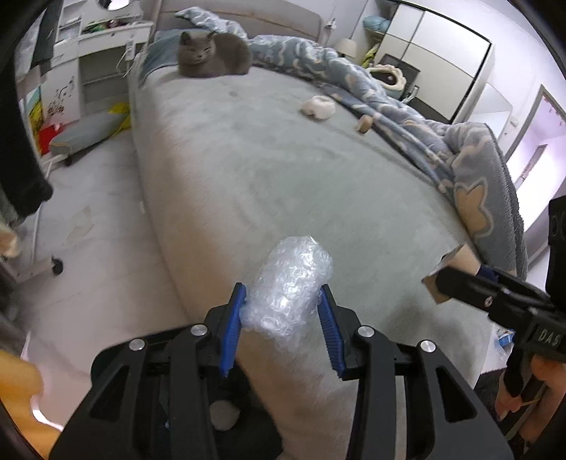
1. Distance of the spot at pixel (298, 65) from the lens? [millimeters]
751 mm
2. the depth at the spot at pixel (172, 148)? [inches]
10.5 in
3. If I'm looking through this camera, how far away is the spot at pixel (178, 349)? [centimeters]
6.2 cm
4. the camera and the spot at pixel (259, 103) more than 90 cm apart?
No
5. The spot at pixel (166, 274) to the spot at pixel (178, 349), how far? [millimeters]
563 mm
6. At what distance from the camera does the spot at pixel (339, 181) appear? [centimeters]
25.6 cm
